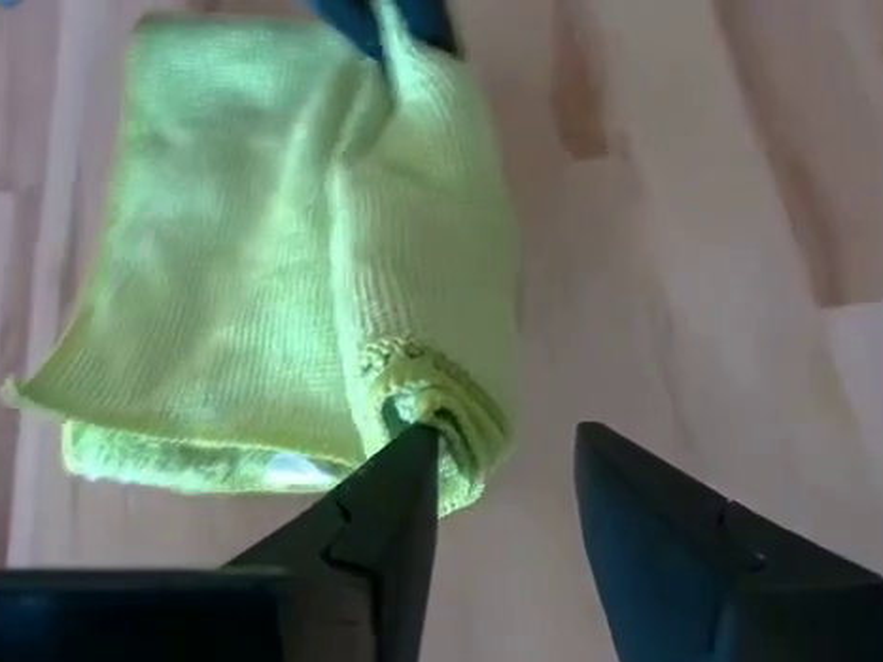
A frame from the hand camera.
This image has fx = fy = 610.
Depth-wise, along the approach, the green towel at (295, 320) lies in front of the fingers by 0.057 m.
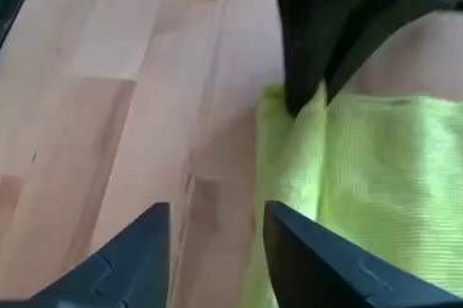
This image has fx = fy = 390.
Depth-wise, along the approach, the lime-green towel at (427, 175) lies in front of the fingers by 0.075 m.
